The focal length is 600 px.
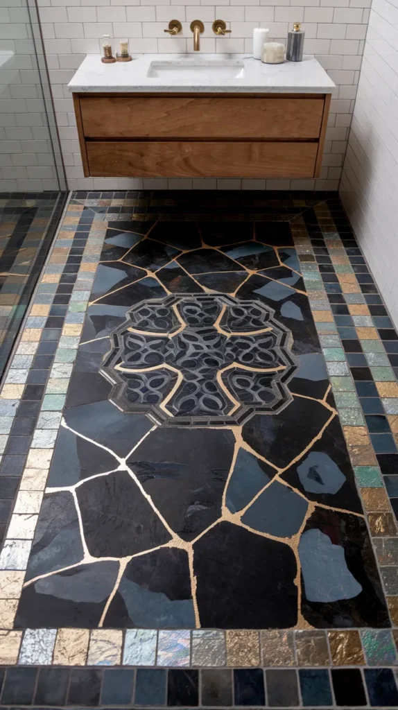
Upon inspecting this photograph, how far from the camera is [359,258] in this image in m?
3.36

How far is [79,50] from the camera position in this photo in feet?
11.5

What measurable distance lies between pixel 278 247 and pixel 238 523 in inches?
75.6

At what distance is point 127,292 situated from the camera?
3.13m

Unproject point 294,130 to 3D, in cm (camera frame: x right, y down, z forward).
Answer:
(49, -115, 309)

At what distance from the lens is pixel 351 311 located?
2967 millimetres

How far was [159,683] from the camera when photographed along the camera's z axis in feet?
5.38

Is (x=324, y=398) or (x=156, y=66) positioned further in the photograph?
(x=156, y=66)

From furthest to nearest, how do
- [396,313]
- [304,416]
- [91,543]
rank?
1. [396,313]
2. [304,416]
3. [91,543]

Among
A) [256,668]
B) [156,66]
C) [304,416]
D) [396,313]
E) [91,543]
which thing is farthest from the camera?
[156,66]

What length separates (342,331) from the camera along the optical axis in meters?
2.85

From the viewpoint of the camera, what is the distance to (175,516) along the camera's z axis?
205 centimetres

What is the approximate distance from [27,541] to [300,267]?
205 cm

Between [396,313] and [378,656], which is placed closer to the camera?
[378,656]

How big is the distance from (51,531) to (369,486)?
1.10 metres

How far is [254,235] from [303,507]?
6.46ft

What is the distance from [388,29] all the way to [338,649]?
9.41 ft

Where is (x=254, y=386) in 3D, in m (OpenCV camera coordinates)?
(0.23, 0.13, 2.56)

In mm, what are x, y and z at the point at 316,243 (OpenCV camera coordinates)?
(686, -649, 3520)

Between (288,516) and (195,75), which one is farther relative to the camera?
(195,75)

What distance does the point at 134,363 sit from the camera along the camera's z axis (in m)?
2.68

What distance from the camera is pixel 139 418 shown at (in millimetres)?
2412

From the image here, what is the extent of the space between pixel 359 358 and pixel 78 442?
1269 millimetres
